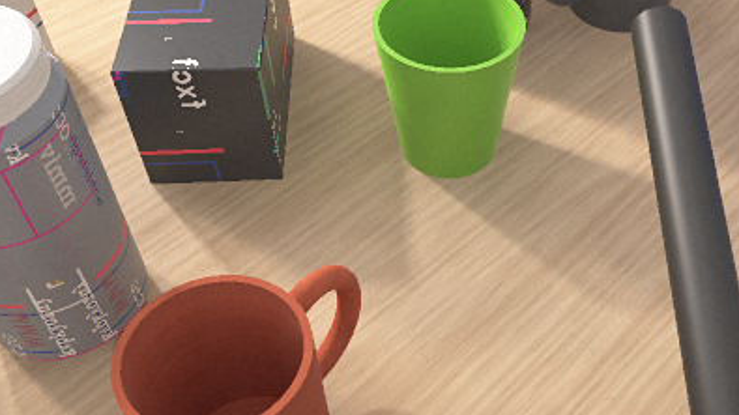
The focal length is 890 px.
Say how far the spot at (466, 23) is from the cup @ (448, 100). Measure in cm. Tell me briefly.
About 6.5 centimetres apart.

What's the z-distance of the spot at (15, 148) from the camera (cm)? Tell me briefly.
32.6 centimetres or so.

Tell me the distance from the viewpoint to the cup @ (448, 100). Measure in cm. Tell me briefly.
Somewhere near 42.0 centimetres.

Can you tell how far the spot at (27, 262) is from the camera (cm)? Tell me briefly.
Approximately 36.1 centimetres.

